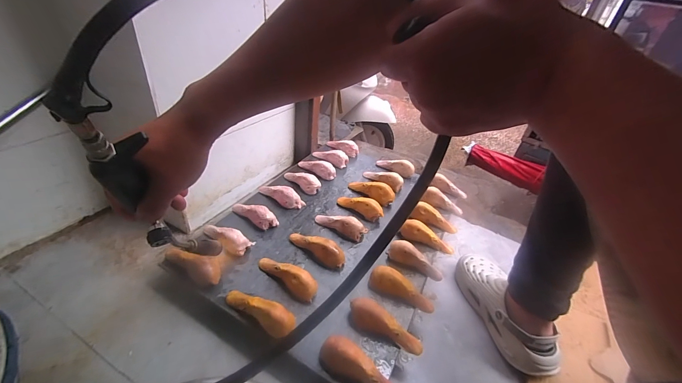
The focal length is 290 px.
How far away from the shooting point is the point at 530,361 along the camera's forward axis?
54.2 centimetres

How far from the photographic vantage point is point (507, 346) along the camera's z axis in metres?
0.578

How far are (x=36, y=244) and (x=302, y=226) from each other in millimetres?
647

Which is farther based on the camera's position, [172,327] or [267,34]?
[172,327]

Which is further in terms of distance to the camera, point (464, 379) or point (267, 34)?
point (464, 379)

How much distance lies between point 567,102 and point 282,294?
0.562 m

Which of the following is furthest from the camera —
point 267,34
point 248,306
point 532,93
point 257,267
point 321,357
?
point 257,267

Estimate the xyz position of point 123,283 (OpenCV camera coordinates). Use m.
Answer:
(-0.480, 0.203, 0.647)

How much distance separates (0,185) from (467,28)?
0.945 metres

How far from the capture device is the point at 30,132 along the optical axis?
0.634 meters

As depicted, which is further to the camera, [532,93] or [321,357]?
[321,357]

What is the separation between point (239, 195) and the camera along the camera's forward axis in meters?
0.893

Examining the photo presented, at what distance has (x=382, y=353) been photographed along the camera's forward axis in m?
0.517

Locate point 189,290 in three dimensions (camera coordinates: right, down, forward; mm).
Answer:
(-333, 218, 644)

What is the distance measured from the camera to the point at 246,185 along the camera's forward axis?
2.970 ft

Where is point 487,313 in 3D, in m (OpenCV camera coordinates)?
(0.321, 0.268, 0.643)

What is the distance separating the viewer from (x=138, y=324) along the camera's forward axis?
22.84 inches

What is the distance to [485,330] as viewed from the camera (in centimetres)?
64.2

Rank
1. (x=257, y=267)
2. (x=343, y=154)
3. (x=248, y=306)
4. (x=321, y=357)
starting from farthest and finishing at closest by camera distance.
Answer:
(x=343, y=154) → (x=257, y=267) → (x=248, y=306) → (x=321, y=357)

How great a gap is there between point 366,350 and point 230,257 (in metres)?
0.338

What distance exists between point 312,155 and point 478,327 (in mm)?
698

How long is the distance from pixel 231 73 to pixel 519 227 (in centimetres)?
123.9

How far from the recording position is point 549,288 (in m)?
0.541
